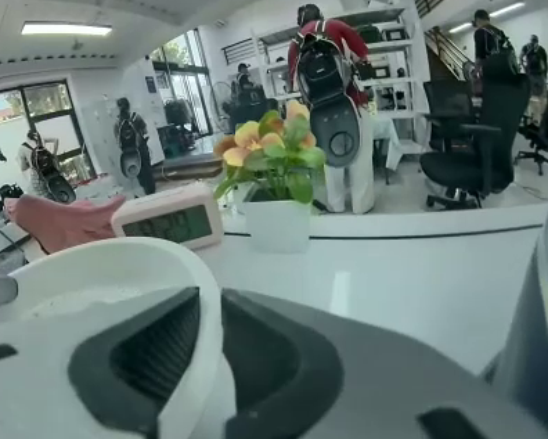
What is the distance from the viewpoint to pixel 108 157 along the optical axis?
282.5 cm

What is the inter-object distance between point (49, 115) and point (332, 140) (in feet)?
14.208

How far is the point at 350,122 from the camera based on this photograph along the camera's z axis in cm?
124.2

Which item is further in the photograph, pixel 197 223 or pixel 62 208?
pixel 62 208

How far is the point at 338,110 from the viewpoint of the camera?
1234 millimetres

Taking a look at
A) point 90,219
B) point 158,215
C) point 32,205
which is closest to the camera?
point 158,215

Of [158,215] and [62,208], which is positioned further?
[62,208]

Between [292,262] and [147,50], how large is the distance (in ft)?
15.660

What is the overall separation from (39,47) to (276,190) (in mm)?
4186

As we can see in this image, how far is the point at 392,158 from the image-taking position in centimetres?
196.8

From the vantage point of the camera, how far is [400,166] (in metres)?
2.387

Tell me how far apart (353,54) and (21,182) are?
170.06 inches

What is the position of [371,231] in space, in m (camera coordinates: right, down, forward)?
(0.112, 0.016, 0.245)

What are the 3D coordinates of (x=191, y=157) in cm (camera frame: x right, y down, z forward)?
(-157.1, -121.0, 371.1)

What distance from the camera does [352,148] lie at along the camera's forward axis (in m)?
1.331

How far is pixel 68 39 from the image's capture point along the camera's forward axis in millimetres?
1391

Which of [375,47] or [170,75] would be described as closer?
[375,47]

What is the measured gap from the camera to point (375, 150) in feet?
7.236

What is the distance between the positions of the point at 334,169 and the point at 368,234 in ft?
4.972

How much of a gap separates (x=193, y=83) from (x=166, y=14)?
221.0 centimetres

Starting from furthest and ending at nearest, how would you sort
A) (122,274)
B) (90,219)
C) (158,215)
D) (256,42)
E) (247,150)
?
(256,42) → (90,219) → (158,215) → (247,150) → (122,274)

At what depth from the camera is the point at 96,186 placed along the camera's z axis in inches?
100.49

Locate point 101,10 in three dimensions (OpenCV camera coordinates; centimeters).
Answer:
(-188.7, -253.6, 117.1)
